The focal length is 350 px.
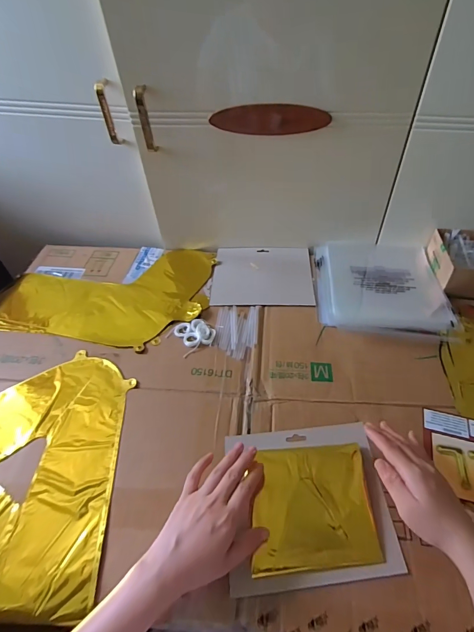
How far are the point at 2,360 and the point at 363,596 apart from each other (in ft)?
1.99

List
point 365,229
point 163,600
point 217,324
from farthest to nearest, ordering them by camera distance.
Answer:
point 365,229 > point 217,324 > point 163,600

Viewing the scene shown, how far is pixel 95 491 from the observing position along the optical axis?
48.6cm

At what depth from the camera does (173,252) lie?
2.537ft

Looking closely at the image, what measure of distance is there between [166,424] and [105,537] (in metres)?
0.14

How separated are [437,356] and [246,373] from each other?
314 mm

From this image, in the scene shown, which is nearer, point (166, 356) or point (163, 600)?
point (163, 600)

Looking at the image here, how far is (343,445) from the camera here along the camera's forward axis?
0.49m

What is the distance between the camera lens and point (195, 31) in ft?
2.07

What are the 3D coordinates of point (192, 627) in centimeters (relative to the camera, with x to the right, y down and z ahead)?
(-4.3, 31.8, 40.7)

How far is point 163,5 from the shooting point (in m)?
0.57

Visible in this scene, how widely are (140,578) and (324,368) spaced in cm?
34.3

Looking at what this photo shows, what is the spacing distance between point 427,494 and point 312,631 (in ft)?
0.60

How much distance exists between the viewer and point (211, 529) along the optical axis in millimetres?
396

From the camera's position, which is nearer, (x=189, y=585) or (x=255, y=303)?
(x=189, y=585)

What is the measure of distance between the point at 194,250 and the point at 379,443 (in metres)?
0.52

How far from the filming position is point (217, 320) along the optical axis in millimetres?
633

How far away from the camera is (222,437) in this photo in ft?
1.68

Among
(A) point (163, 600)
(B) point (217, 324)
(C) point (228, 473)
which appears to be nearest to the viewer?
(A) point (163, 600)

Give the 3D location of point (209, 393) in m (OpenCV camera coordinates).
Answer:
(-0.038, 0.114, 0.554)

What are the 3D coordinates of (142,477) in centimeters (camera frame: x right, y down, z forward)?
(-11.8, 20.4, 48.9)

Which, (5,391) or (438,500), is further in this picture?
(5,391)

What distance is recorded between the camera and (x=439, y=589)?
1.320 ft
